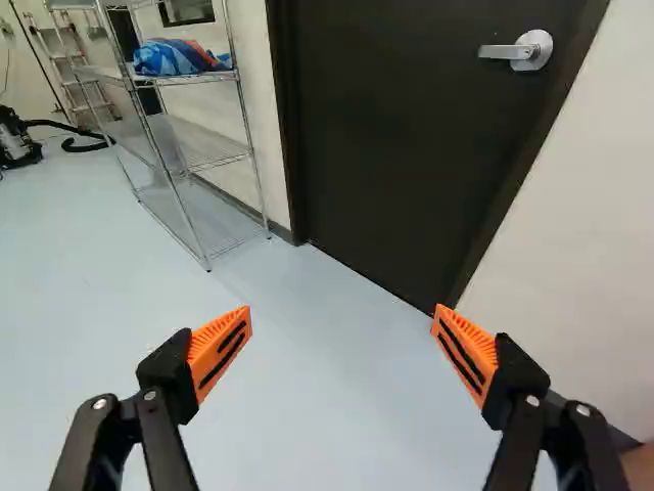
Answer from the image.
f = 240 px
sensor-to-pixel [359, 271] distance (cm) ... 134.5
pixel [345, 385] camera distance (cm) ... 88.4
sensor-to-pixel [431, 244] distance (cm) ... 94.3
